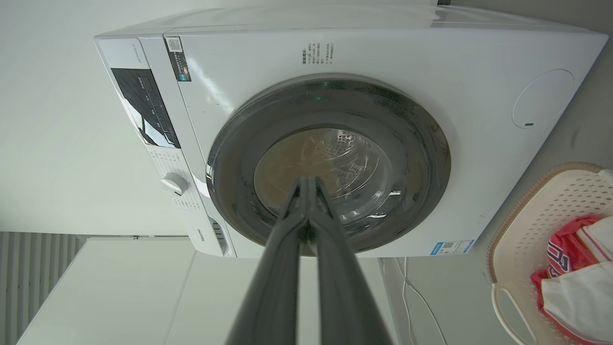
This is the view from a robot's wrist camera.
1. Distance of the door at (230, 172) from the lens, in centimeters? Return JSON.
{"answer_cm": 46.8}
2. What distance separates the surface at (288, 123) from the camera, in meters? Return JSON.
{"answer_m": 0.401}
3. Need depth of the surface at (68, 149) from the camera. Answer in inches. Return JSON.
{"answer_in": 48.7}
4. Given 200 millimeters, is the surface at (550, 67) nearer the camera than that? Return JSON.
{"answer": false}
